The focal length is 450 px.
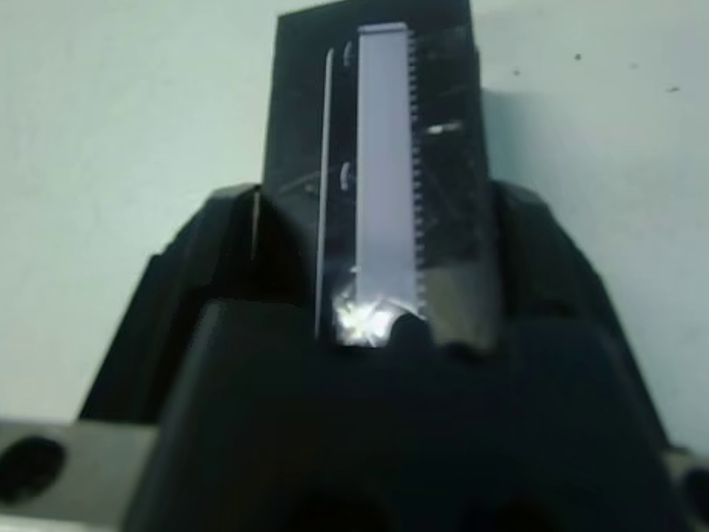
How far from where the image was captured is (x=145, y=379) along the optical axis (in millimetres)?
65

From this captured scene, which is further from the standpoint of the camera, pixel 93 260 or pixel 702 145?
pixel 93 260

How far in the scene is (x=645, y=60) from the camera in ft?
0.481

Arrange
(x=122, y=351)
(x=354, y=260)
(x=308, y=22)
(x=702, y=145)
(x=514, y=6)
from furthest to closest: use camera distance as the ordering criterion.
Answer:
(x=514, y=6)
(x=702, y=145)
(x=308, y=22)
(x=354, y=260)
(x=122, y=351)

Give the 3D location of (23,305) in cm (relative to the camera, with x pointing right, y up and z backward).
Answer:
(-13.5, -1.6, -19.3)

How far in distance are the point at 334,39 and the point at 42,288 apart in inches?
6.35

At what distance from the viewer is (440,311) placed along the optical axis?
8.6 centimetres

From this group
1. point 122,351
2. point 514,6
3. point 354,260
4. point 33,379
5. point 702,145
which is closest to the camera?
point 122,351

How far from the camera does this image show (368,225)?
9.5 cm

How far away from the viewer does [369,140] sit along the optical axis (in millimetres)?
100

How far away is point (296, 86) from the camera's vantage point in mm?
111

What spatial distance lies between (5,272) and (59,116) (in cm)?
7.3

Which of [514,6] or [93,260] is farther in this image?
[93,260]

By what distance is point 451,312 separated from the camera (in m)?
0.085

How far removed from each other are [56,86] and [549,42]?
218mm

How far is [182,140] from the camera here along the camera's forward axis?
0.188m

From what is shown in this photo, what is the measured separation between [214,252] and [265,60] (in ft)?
0.437

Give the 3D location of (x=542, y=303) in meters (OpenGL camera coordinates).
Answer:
(0.030, -0.006, -0.072)

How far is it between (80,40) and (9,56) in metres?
0.043

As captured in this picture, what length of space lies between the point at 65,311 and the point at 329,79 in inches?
5.85

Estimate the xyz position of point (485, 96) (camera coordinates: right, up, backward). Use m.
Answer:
(0.048, 0.062, -0.159)

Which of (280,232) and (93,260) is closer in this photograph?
(280,232)

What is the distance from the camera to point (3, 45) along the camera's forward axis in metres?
0.227
